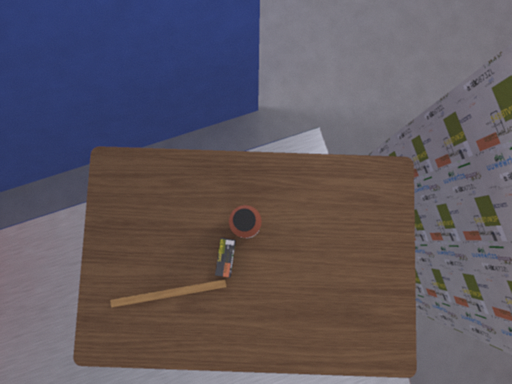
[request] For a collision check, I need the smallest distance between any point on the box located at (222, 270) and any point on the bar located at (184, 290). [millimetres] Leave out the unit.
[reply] 5
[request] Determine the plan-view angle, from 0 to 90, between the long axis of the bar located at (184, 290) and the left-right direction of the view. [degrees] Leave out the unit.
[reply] 10
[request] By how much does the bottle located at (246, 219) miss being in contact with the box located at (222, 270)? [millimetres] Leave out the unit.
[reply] 8
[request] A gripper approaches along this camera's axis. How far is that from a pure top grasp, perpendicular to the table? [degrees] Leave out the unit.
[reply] 7
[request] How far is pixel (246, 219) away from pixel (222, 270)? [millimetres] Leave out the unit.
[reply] 151
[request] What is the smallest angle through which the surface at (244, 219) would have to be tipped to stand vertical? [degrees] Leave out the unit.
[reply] 90
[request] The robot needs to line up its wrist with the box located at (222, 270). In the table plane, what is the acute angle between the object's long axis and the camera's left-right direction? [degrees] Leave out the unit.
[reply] 82
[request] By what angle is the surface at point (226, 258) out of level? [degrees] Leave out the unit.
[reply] 0
